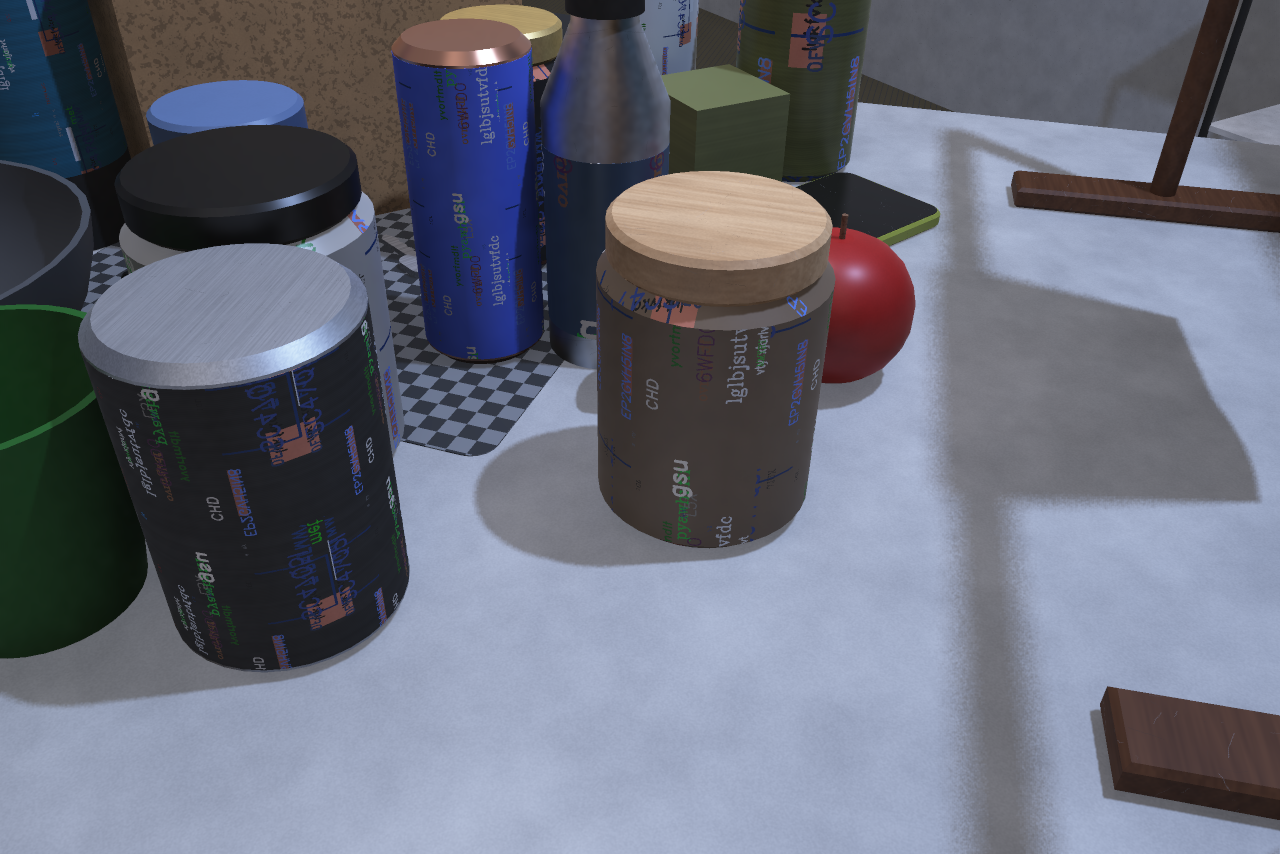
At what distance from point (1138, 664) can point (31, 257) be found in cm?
46.8

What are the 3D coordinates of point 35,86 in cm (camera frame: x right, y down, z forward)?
(-28.3, -15.9, 49.3)

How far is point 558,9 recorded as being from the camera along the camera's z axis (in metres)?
4.449

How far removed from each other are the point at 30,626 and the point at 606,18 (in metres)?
0.277

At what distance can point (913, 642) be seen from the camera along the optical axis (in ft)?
1.091

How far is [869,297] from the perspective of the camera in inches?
16.25

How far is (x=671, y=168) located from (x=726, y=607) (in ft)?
1.057

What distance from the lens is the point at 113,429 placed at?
0.900 feet

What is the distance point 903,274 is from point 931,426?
63mm

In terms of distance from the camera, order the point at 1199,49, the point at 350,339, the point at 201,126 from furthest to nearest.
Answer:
the point at 1199,49 > the point at 201,126 > the point at 350,339

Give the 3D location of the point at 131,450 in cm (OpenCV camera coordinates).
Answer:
(-13.2, 0.6, 27.3)

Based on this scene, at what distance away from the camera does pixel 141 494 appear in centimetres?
28.3

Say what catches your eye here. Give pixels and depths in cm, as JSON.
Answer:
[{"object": "jar", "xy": [710, 354], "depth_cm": 31.4}]

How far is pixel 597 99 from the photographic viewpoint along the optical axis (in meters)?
0.393

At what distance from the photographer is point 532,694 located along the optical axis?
31.3 centimetres

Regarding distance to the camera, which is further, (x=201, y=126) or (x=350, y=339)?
(x=201, y=126)

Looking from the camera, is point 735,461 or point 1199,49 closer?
point 735,461

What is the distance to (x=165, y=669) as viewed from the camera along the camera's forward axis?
319mm
